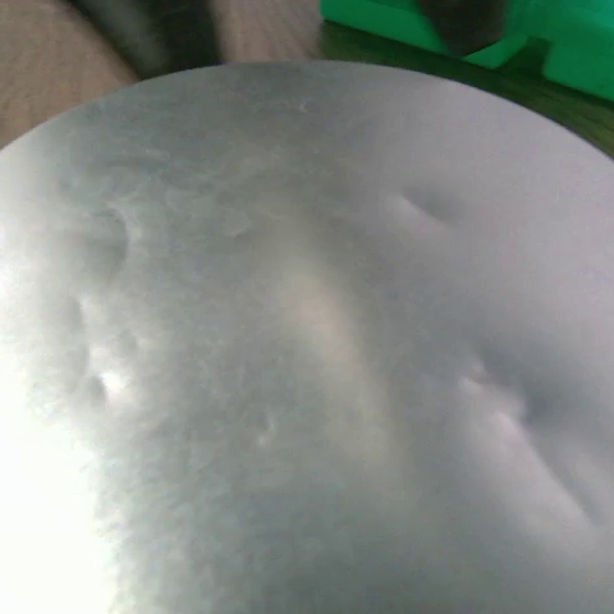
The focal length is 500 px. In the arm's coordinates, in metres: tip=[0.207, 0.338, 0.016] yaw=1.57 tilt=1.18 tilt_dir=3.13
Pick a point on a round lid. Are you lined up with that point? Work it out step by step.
Round lid: at (322, 338)
Going straight down, the gripper lands at: (289, 487)
Offset right in the picture ≈ 0.002 m
Offset up in the picture ≈ -0.004 m
Picture right, in the arm's axes = (cos(yaw), sin(yaw)) = (cos(1.57), sin(1.57)) = (0.001, 1.000)
Picture up, in the arm's axes = (-sin(yaw), cos(yaw)) = (-1.000, 0.001)
Move = offset right × picture right + offset up × picture up = 0.002 × (0.001, 1.000) + (-0.004) × (-1.000, 0.001) = (0.004, 0.002) m
New position = tip + move = (0.207, 0.338) + (0.004, 0.002) = (0.211, 0.340) m
Length of the move = √(0.004² + 0.002²) = 0.004 m
Lined up (within 0.02 m)? 0.004 < 0.02, so yes
